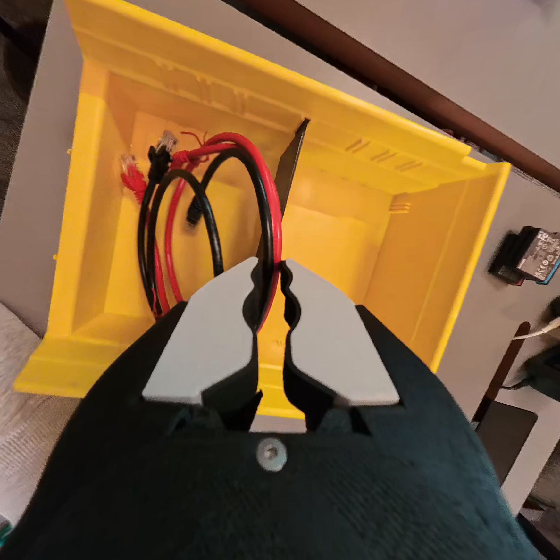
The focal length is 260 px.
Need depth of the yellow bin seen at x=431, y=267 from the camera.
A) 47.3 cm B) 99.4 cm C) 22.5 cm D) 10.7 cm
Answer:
C
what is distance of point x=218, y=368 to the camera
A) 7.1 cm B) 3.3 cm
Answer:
A
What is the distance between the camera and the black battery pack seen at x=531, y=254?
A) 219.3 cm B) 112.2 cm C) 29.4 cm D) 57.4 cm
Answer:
C
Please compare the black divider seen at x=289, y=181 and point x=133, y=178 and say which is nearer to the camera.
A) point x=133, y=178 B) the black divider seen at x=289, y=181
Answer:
B
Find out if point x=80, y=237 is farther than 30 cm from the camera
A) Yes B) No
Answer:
B
